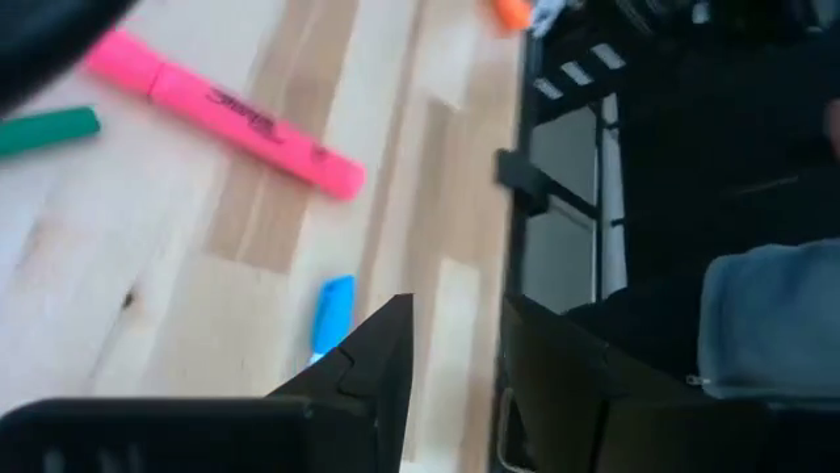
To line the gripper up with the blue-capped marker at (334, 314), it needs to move 5.2 centimetres left.
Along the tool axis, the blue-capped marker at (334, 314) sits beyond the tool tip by 7.7 centimetres.
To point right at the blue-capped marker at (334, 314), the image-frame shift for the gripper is down.
